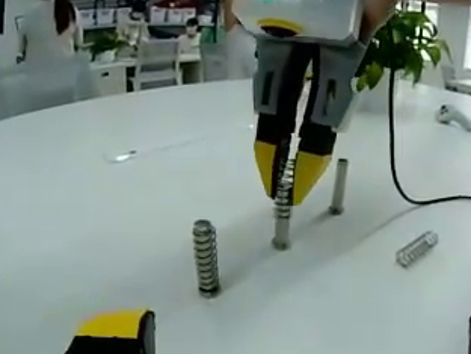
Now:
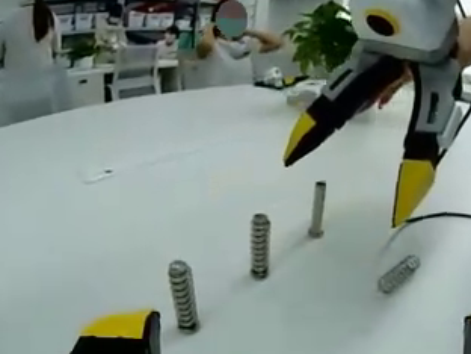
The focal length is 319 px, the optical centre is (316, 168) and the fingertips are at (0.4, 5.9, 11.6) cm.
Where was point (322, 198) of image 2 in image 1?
[344, 175]
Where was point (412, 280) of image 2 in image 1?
[429, 256]
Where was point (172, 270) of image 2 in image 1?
[197, 229]
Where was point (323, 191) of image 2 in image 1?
[345, 168]
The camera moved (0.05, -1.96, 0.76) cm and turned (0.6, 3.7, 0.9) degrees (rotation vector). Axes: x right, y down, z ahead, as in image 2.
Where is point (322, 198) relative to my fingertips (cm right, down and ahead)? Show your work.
Same point in image 1: (344, 175)
Lens distortion: small
Corrected for the turn = (344, 175) rotated by (-0.6, -3.7, -0.9) degrees = (323, 178)
Shift in y = 178 − 198 = -20 px
Pixels from centre = 178 − 168 = 10 px
Depth = (focal length × move down − pixels from centre × move ahead) ÷ shift = (319 × (-1.96) − 10 × 0.76) ÷ (-20) = (-625.24 − 7.6) ÷ (-20) = -632.84 ÷ (-20) = 31.6 cm
Right of the camera = (x − centre x) × depth ÷ focal length = (322 − 316) × 31.6 ÷ 319 = 0.6 cm
Down from the camera = (y − centre y) × depth ÷ focal length = (198 − 168) × 31.6 ÷ 319 = 3.0 cm
From the fingertips = (right, down, depth) − fingertips = (0.6, 3.0, 31.6) − (0.4, 5.9, 11.6) = (0.2, -2.9, 20.0) cm
Would closing now pinch that exact spot? no
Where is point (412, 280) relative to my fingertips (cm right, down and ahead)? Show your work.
Same point in image 1: (429, 256)
Lens distortion: too large to triangulate
Depth by eye ≈ 26.9 cm
Right of the camera ≈ 8.8 cm
Down from the camera ≈ 10.2 cm
From the fingertips = (right, down, depth) − fingertips = (8.8, 10.2, 26.9) − (0.4, 5.9, 11.6) = (8.4, 4.3, 15.3) cm
Would closing now pinch that exact spot? no
